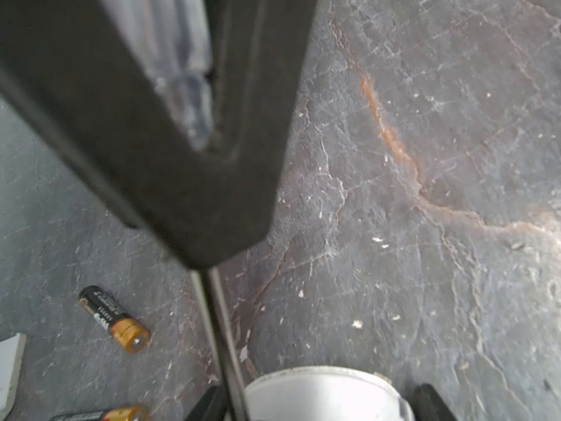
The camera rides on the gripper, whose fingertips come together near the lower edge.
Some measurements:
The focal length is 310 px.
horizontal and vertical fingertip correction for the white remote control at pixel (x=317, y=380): 0.0 centimeters to the right / 0.8 centimeters up
